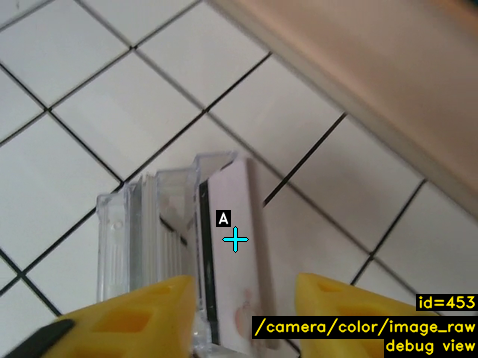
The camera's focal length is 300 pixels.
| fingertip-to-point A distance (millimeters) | 47 |
